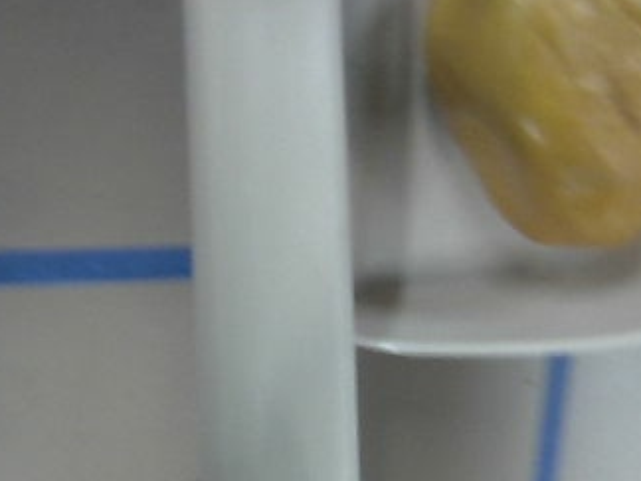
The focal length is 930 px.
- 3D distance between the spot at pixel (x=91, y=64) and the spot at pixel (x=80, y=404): 0.100 m
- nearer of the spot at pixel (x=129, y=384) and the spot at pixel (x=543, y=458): The spot at pixel (x=129, y=384)
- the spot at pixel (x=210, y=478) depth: 0.140 m
